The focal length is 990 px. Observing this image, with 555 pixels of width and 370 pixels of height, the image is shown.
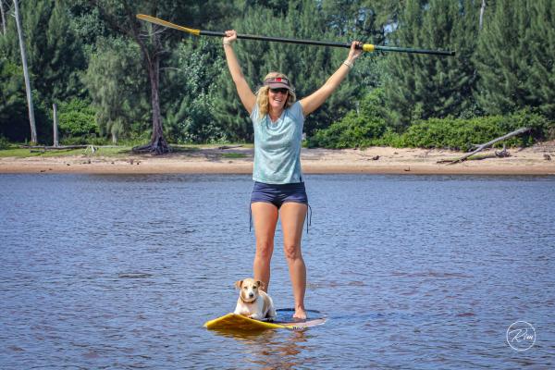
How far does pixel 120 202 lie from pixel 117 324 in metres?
17.4

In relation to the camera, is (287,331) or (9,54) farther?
(9,54)

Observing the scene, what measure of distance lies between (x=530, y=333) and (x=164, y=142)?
3953 cm

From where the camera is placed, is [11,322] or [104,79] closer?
[11,322]

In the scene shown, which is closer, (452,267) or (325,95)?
(325,95)

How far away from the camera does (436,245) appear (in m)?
16.1

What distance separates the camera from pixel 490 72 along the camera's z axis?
46.3 metres

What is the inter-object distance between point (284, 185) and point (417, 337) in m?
1.78

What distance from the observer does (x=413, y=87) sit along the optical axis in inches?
1940

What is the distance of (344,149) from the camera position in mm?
46906

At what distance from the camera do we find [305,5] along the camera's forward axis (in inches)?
2116

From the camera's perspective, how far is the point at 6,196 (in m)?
28.8

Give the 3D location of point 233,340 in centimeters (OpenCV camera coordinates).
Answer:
(-38, 136, 867)

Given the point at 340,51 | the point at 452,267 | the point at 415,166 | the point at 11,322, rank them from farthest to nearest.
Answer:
the point at 340,51 > the point at 415,166 > the point at 452,267 > the point at 11,322

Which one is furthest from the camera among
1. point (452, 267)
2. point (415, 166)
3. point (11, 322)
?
point (415, 166)

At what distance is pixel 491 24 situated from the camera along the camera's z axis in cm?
4600

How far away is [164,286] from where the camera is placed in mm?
11719

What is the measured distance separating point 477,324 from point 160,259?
6071 mm

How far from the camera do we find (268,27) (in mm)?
50844

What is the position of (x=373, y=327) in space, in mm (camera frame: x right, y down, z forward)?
(885, 1321, 9195)

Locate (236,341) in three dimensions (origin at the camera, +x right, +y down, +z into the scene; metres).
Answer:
(-0.36, 1.36, 8.64)

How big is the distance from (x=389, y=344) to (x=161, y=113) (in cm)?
4556

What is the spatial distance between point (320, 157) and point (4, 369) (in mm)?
37609
